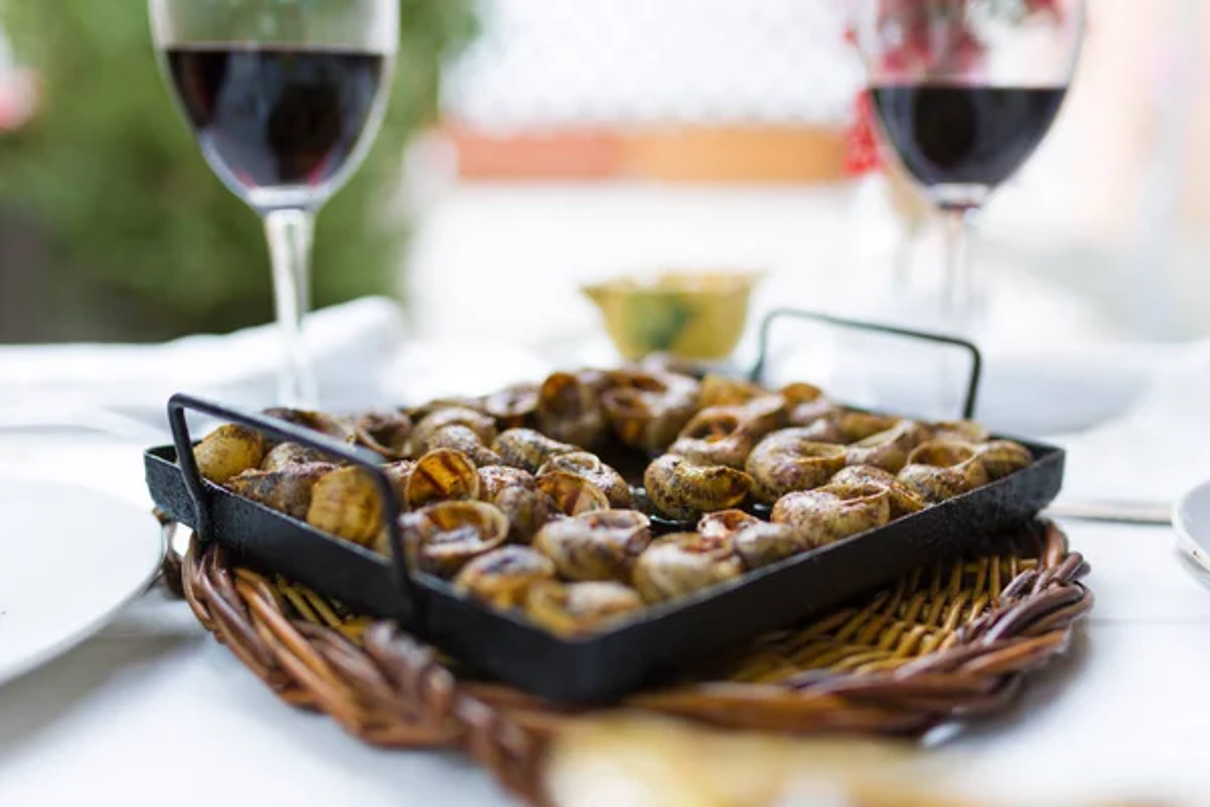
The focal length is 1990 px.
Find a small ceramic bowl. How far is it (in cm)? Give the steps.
Location: (676, 313)
Edge pixels: (601, 315), (747, 311)
Span in pixels = sqrt((747 - 601)^2 + (315 - 311)^2) = 146 px
Real span: about 6.5 cm
Distance = focal length * real span / span in pixels = 1990 * 6.5 / 146 = 88.6 cm
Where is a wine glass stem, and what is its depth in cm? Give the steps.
Location: (293, 301)
Edge pixels: (287, 210), (299, 406)
Span in pixels = sqrt((299 - 287)^2 + (406 - 210)^2) = 196 px
Real span: about 7.5 cm
Distance = focal length * real span / span in pixels = 1990 * 7.5 / 196 = 76.1 cm
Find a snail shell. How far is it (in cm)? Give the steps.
Location: (579, 606)
Edge pixels: (525, 608), (642, 602)
Span in pixels = sqrt((642 - 525)^2 + (608 - 602)^2) = 117 px
Real span: about 2.9 cm
Distance = focal length * real span / span in pixels = 1990 * 2.9 / 117 = 49.3 cm
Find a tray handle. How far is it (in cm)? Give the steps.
Location: (309, 442)
Edge pixels: (168, 408), (422, 590)
Span in pixels = sqrt((422 - 168)^2 + (590 - 408)^2) = 312 px
Real span: about 8.3 cm
Distance = focal length * real span / span in pixels = 1990 * 8.3 / 312 = 52.9 cm
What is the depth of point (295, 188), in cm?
77.3
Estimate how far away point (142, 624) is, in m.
0.573
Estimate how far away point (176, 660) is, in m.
0.552
